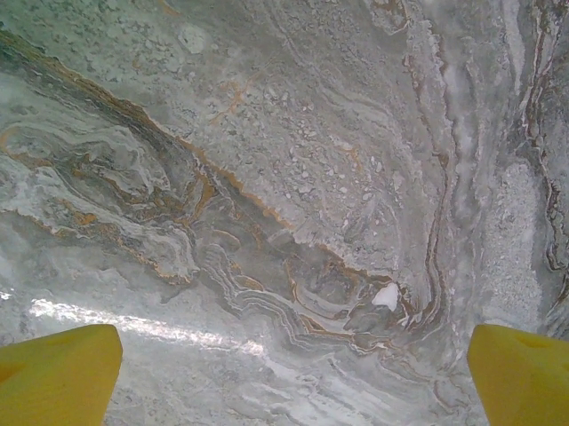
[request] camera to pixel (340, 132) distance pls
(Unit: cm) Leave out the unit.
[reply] 17.4
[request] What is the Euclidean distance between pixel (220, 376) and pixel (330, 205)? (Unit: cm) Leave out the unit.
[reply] 11.1
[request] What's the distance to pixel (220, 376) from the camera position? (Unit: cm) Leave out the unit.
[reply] 19.0
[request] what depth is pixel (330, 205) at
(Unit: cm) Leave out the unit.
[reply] 18.4
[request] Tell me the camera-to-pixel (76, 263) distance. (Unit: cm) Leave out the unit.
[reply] 14.4
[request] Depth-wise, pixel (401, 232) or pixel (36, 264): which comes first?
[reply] pixel (36, 264)
